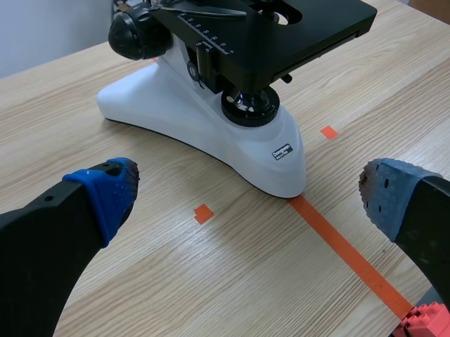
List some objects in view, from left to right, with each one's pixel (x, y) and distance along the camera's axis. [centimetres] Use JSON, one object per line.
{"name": "orange tape strip", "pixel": [202, 213], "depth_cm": 32.1}
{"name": "white and black microscope", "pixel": [209, 90], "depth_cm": 31.7}
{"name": "orange tape square", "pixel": [328, 131], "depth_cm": 39.4}
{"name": "orange tape strip", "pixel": [387, 293], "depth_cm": 27.7}

